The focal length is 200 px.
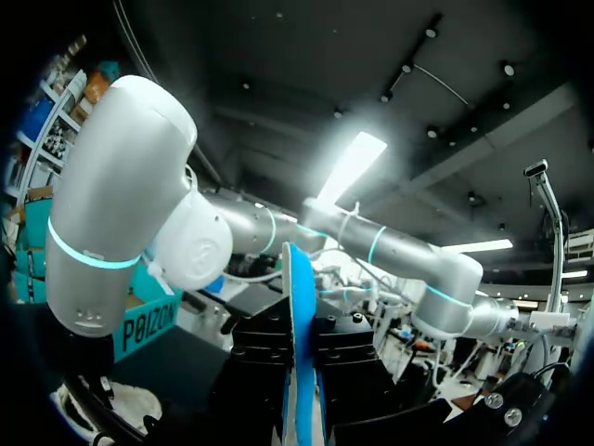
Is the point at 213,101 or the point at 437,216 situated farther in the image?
the point at 437,216

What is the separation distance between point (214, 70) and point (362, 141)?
2140 mm

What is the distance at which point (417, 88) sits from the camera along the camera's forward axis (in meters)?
1.21

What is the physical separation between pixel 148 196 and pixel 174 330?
29.83 inches

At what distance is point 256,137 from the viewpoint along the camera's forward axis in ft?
9.79

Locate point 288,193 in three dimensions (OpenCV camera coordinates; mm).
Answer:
(-337, -822, 4601)

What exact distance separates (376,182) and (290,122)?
1630mm

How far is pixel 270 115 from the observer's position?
2355 millimetres

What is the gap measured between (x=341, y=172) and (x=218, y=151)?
8.749 feet

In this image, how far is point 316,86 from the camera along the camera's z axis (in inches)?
66.41

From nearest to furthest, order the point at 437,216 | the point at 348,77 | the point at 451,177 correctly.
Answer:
the point at 348,77 < the point at 451,177 < the point at 437,216

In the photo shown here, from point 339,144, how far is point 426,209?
198.0 centimetres

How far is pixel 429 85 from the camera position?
1112mm

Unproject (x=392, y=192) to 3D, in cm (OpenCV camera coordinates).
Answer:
(141.9, -56.4, 284.9)

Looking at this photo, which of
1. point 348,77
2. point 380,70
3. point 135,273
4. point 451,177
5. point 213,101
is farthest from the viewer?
point 213,101

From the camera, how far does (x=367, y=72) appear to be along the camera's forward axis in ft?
4.29

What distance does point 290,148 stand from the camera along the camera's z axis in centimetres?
295.6

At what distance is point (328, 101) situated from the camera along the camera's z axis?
6.018 feet

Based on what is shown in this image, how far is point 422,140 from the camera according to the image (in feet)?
5.79

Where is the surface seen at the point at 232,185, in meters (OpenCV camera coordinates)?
(-1.702, -1.049, 4.497)

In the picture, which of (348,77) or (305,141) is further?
(305,141)

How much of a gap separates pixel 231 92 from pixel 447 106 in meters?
2.60

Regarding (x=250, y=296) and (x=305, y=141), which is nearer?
(x=250, y=296)
